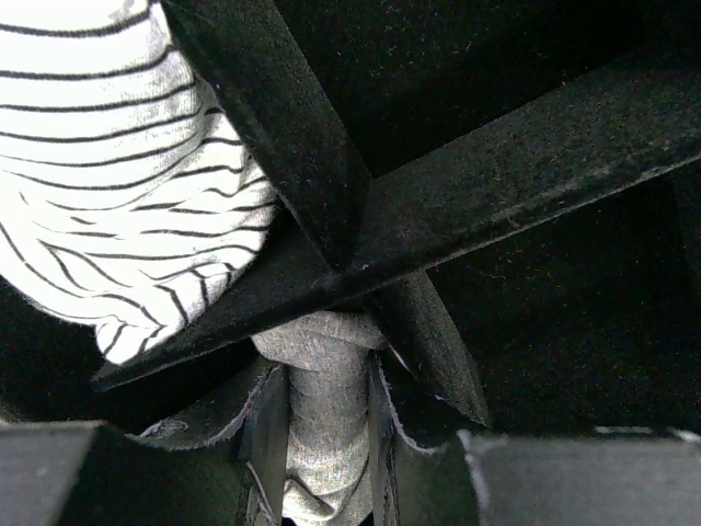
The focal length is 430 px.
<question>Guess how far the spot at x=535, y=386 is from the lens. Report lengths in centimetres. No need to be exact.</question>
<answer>~14 centimetres</answer>
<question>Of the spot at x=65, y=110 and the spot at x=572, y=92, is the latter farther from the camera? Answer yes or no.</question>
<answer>yes</answer>
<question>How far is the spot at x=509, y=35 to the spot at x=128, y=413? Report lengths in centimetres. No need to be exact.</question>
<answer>~14 centimetres</answer>
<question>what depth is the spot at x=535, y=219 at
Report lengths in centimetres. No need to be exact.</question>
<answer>~7 centimetres</answer>
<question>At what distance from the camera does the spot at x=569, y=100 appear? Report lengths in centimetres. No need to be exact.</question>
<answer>~9 centimetres</answer>
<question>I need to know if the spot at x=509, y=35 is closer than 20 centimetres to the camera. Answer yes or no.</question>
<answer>yes</answer>
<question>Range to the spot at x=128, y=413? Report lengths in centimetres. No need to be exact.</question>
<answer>~12 centimetres</answer>
